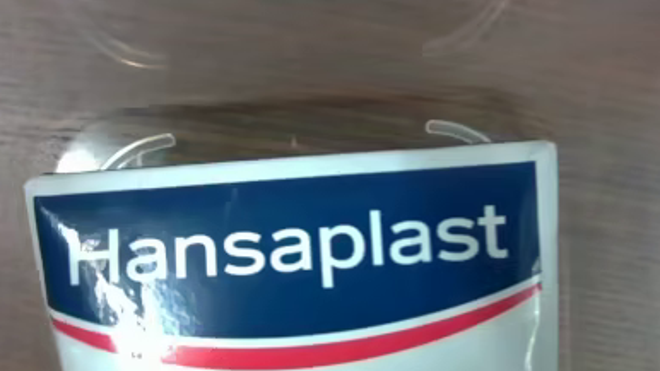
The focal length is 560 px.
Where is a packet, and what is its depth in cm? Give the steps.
Pixel: (301, 301)
Endpoints: (59, 351), (557, 349)
Span in pixels = √((557 − 59)² + (351 − 349)²) = 498 px
True span ≈ 7.3 cm
Distance from the camera = focal length × true span / span in pixels = 560 × 7.3 / 498 = 8.2 cm
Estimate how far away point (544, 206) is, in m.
0.08
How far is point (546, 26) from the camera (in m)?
0.12
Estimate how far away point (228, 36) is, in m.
0.12
